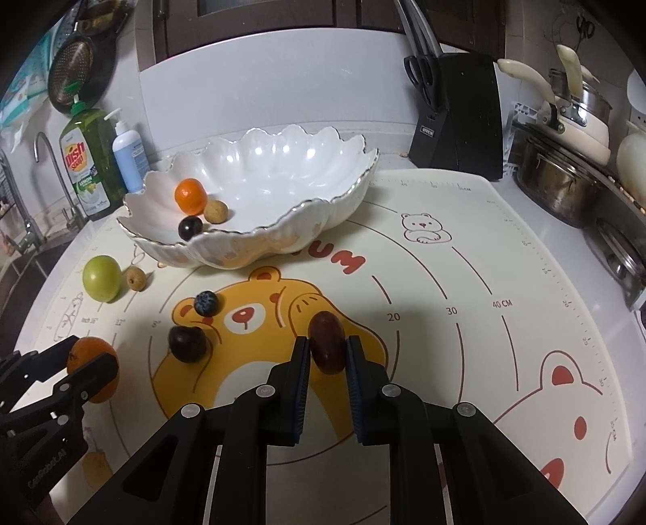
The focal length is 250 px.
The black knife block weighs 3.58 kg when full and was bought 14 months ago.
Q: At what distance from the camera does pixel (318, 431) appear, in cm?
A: 12.3
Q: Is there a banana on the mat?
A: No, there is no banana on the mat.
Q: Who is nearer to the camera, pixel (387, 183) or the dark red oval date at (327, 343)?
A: dark red oval date at (327, 343)
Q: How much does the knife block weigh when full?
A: The knife block weighs 3.58 kg when full.
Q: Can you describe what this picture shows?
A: A black gripper holds a dark reddish-brown oval item above a cream mat with cartoon bears, with small round fruit-like items and a white bowl nearby on a kitchen counter.
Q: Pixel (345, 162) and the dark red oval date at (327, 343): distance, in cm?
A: 23.8
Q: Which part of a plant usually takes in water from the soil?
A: The roots
